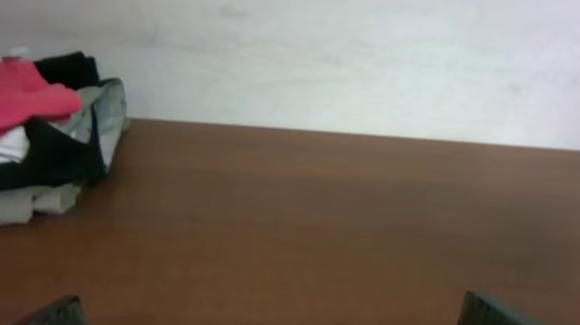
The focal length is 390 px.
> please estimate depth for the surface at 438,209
465 millimetres, roughly.
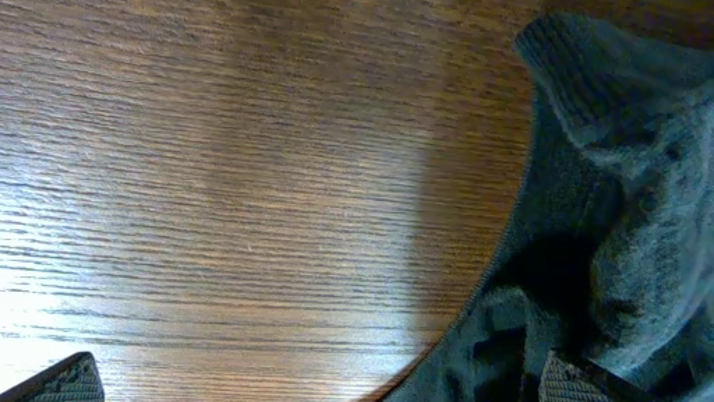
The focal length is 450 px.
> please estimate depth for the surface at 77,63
92 millimetres, roughly.
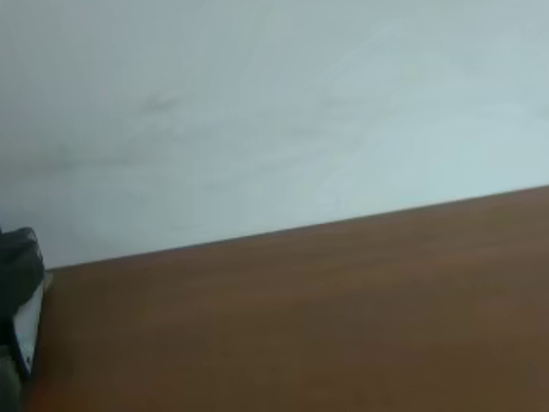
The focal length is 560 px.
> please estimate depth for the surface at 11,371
97 millimetres, roughly.
